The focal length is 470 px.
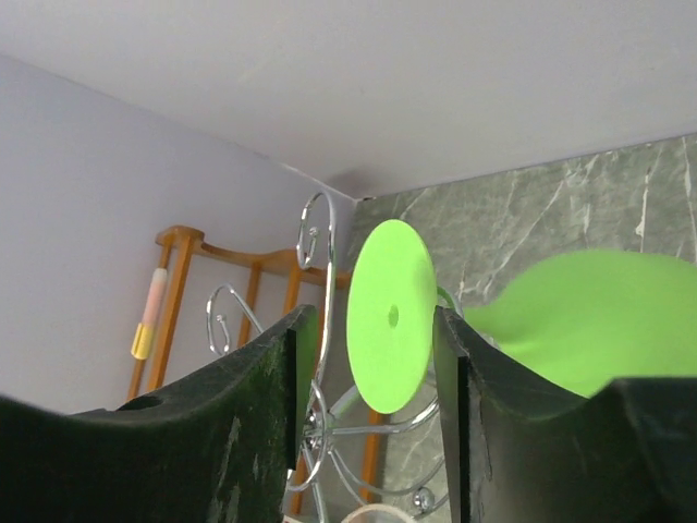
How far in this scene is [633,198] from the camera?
0.447 m

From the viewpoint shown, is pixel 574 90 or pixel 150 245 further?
pixel 150 245

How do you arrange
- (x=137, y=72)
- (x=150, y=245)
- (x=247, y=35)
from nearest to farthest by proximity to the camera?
1. (x=247, y=35)
2. (x=137, y=72)
3. (x=150, y=245)

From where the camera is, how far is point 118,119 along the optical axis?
26.39 inches

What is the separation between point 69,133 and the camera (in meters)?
0.638

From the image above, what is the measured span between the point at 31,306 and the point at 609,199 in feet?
2.251

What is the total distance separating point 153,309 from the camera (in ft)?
2.080

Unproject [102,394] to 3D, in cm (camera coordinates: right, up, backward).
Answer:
(-32.2, -17.6, -65.3)

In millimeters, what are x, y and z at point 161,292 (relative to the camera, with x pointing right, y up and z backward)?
(-242, -40, -641)

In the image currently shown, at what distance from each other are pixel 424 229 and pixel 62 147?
0.490 meters

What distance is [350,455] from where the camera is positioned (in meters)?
0.702

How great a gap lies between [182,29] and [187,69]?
0.080 meters

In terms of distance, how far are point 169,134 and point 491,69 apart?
0.486 meters

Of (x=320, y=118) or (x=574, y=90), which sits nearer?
(x=574, y=90)

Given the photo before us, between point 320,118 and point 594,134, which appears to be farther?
point 320,118

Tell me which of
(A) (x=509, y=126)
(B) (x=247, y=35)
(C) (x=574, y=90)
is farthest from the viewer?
(A) (x=509, y=126)

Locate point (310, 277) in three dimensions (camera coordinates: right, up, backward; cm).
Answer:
(-5.9, -2.6, -78.0)

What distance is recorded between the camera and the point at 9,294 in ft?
1.975

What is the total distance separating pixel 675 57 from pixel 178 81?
1.712 ft

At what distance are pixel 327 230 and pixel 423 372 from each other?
68.3cm

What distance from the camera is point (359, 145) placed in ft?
2.117

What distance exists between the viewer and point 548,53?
0.375 metres

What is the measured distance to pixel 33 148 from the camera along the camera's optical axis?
2.027 feet
